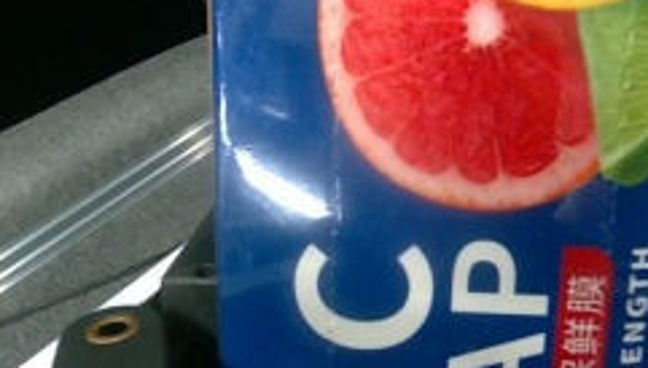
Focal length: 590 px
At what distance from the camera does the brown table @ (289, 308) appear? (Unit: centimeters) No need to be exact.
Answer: I don't see the brown table anywhere in the frame.
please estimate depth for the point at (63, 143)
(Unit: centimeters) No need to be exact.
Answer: It's 114 cm away.
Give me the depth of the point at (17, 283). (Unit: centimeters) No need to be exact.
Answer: Close to 97 cm.
